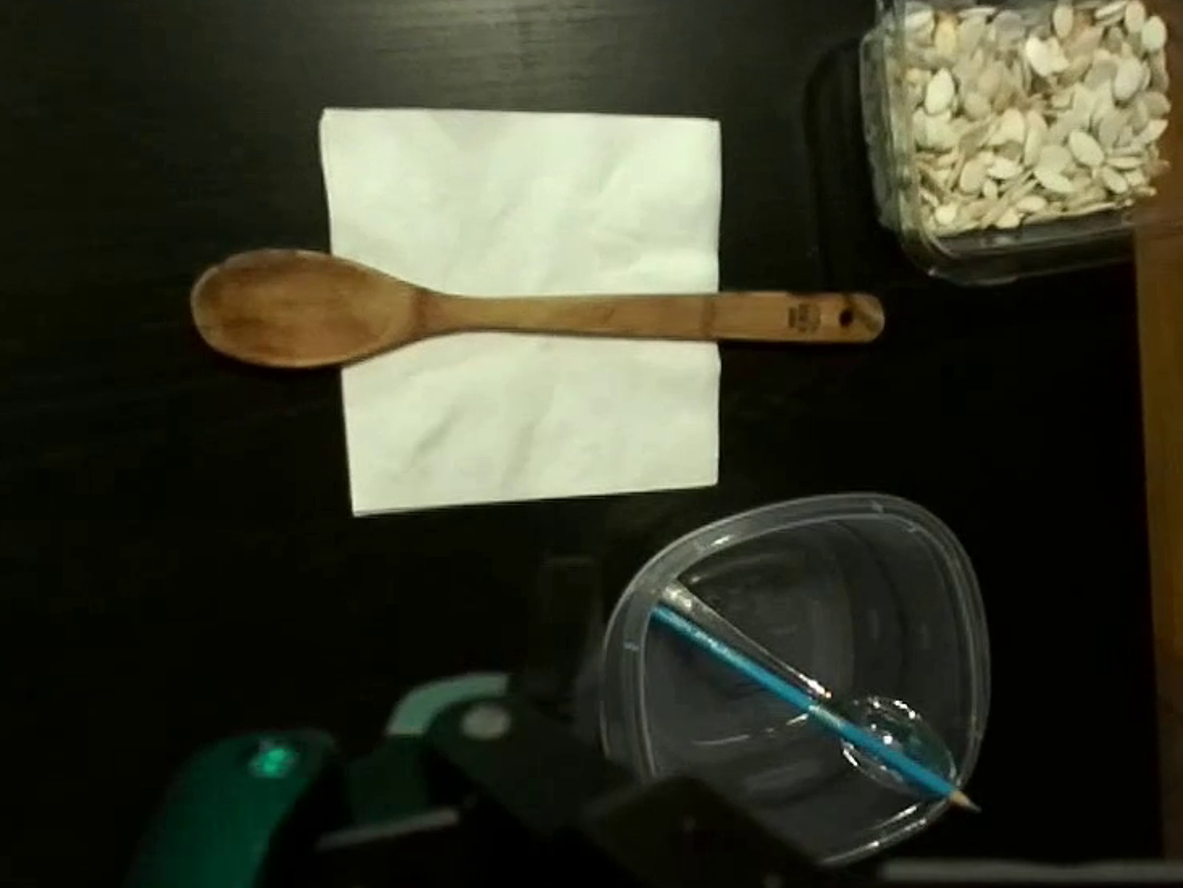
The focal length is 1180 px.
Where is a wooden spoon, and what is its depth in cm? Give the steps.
Location: (299, 309)
Opposite edges: (192, 309), (882, 309)
Size in the image = 882 - 192 = 690 px
Physical size ~ 29.8 cm
Depth = focal length * physical size / size in the image = 1180 * 29.8 / 690 = 51.0 cm
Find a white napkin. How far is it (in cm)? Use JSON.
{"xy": [499, 204], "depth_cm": 49.9}
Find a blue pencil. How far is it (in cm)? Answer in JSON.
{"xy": [765, 680], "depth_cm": 52.7}
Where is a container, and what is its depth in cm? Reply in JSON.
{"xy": [836, 575], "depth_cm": 55.6}
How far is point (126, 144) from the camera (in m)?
0.453
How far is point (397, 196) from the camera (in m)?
0.485
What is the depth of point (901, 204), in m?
0.518
